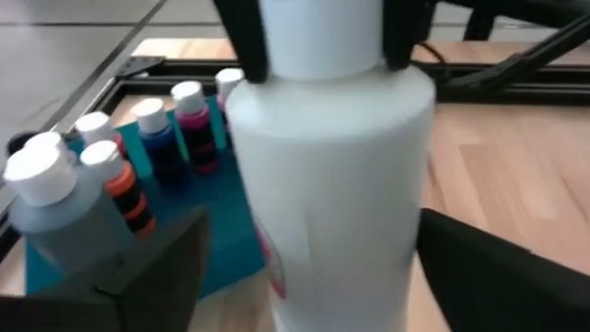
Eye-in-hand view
* **the bigger grey bottle located at [58, 206] horizontal offset from tool tip:** 0.13 m to the left
* **gripper advance to level with the bigger grey bottle located at [58, 206]:** 0.08 m
